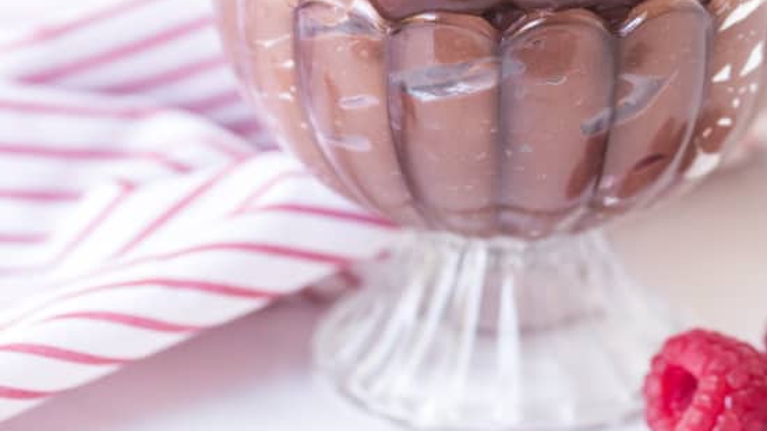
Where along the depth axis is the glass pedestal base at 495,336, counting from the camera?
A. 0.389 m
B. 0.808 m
A
